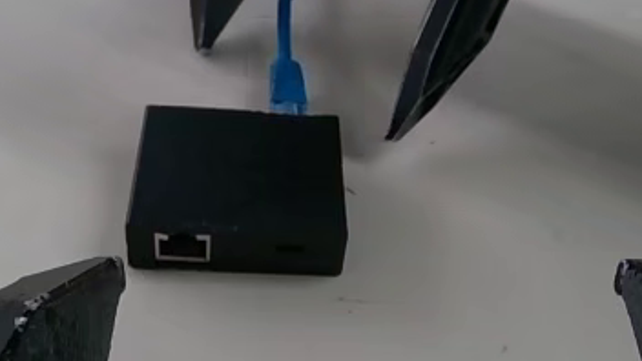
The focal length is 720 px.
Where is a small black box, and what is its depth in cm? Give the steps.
Pixel: (239, 190)
Edges: (133, 187), (343, 194)
Size in the image = √((343 − 133)² + (194 − 187)²) = 210 px
True size ≈ 5.3 cm
Distance from the camera = focal length × true size / size in the image = 720 × 5.3 / 210 = 18.2 cm
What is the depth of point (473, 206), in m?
0.206
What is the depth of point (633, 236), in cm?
20.6
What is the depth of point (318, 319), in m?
0.178
